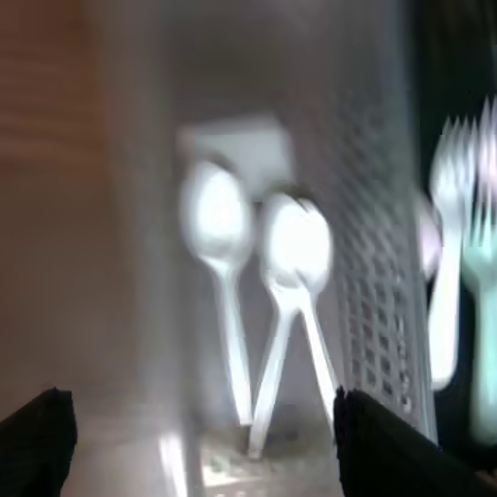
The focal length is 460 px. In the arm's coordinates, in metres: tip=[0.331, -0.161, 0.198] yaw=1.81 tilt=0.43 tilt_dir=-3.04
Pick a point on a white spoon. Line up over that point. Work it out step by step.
White spoon: at (215, 208)
Where the gripper would land: (177, 295)
Offset right in the picture: about 0.024 m
Offset up in the picture: about 0.058 m
Picture right, in the arm's axes = (cos(yaw), sin(yaw)) = (cos(1.81), sin(1.81)) = (-0.237, 0.972)
Picture up, in the arm's axes = (-sin(yaw), cos(yaw)) = (-0.972, -0.237)
Move = offset right * picture right + offset up * picture up = 0.024 * (-0.237, 0.972) + 0.058 * (-0.972, -0.237) = (-0.062, 0.010) m
Target = tip + move = (0.331, -0.161) + (-0.062, 0.010) = (0.269, -0.151) m
Length of the move = sqrt((-0.062)^2 + 0.010^2) = 0.063 m
Lined up to begin with (within 0.02 m)? 0.063 >= 0.02, so no
